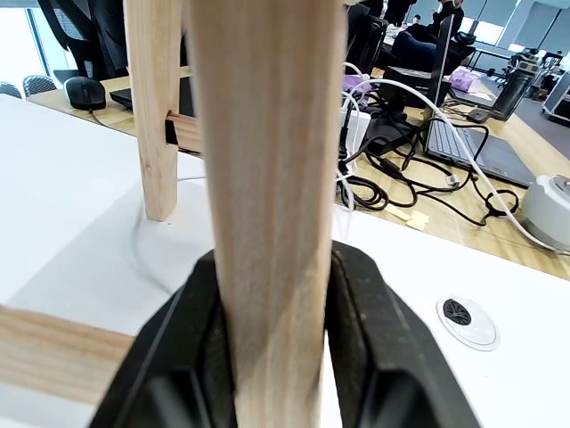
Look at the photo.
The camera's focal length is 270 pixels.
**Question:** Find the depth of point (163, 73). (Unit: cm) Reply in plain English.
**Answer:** In this image, the depth of point (163, 73) is roughly 21.3 cm.

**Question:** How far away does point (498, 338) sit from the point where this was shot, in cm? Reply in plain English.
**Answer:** Point (498, 338) sits 25.4 cm from the camera.

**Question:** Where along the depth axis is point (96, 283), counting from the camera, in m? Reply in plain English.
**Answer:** The estimated depth of point (96, 283) from the camera is 0.224 m.

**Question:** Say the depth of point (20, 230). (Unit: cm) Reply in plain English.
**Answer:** Looking through the camera, point (20, 230) is about 24.9 cm away.

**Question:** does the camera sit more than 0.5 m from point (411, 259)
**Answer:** no

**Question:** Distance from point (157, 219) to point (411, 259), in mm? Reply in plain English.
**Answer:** Straight-line distance, point (411, 259) to point (157, 219): 289 mm.

